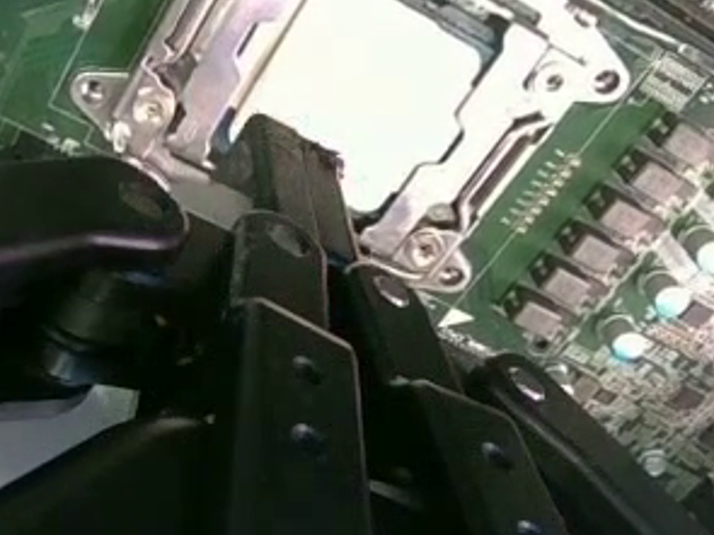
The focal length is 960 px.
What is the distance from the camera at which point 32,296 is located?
0.327 feet

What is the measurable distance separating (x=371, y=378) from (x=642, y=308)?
0.153 metres

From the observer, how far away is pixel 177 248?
110 millimetres

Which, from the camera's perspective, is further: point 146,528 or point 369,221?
point 369,221

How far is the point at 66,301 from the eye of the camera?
0.102 meters

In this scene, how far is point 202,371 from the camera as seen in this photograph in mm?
99

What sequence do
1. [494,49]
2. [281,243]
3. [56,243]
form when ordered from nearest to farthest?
[56,243] → [281,243] → [494,49]

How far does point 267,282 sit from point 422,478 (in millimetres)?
29

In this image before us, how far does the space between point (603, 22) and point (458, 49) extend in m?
0.033

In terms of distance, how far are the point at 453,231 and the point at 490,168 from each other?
0.017 metres

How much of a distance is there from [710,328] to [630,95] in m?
0.070

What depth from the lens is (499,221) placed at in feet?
0.758

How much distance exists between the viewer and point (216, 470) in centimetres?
7.8

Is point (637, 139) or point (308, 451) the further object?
point (637, 139)

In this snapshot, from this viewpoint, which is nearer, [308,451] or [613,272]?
[308,451]

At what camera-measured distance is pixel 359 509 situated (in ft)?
0.259

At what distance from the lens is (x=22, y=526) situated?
0.224 ft

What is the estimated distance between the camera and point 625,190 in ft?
0.749

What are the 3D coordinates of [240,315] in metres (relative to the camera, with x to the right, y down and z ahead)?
(-0.012, 0.005, 0.097)

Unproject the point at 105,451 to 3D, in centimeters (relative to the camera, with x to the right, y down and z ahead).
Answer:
(-2.1, 1.6, 8.0)

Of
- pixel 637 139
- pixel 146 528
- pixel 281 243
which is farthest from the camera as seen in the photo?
pixel 637 139

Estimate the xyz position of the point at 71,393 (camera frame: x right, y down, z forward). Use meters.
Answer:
(-0.033, 0.014, 0.107)

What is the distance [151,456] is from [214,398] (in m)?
0.011
